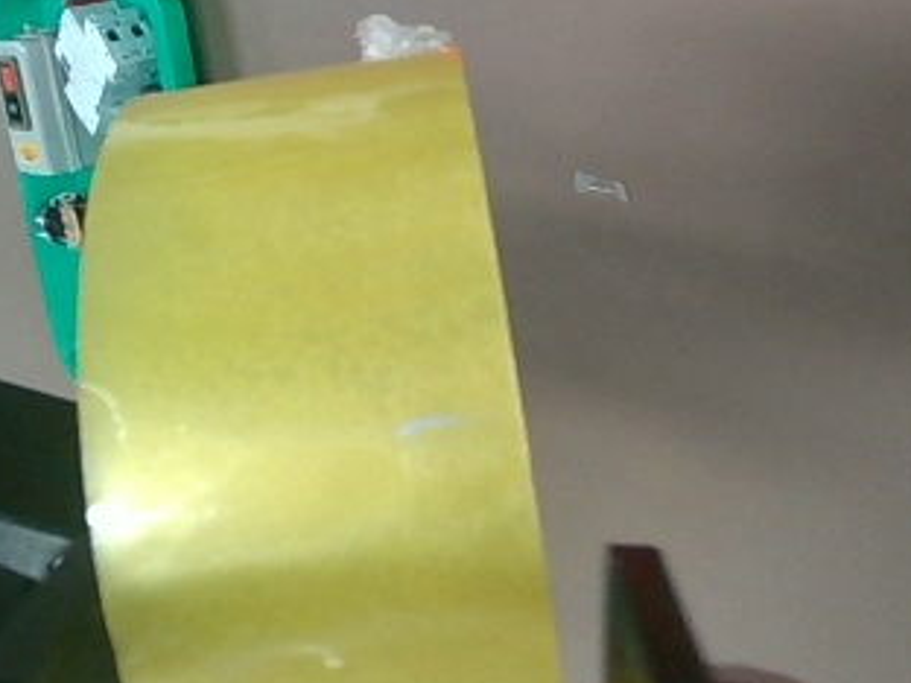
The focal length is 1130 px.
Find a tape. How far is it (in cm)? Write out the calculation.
Position in the image: (305, 448)
Endpoints: (89, 486), (522, 419)
Span in the image = √((522 − 89)² + (486 − 419)²) = 438 px
Actual span ≈ 4.9 cm
Distance = focal length × actual span / span in the image = 1130 × 4.9 / 438 = 12.6 cm
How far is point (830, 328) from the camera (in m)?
0.434
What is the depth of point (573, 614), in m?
0.590
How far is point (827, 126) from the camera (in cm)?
41.3
